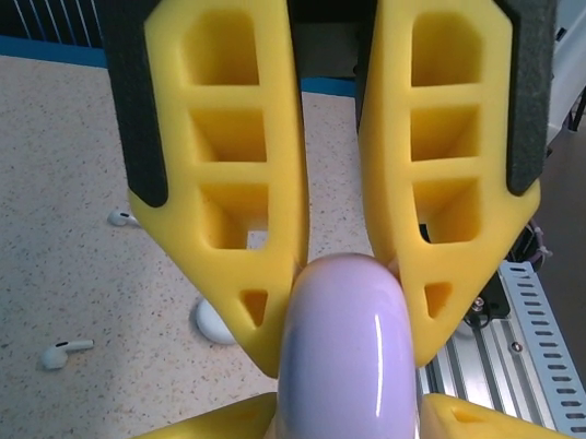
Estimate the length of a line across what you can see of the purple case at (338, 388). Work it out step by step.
Real size ≈ 2.0 cm
Opposite edges: (278, 388), (415, 388)
Size in pixels = 415 − 278 = 137 px
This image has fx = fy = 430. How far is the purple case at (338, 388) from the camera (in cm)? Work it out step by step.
Depth = focal length × real size ÷ size in pixels = 430 × 2.0 ÷ 137 = 6.3 cm
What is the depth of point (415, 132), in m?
0.071
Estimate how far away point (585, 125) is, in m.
0.668
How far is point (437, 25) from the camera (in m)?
0.063
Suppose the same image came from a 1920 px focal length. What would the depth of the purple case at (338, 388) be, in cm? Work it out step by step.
Depth = focal length × real size ÷ size in pixels = 1920 × 2.0 ÷ 137 = 28.0 cm
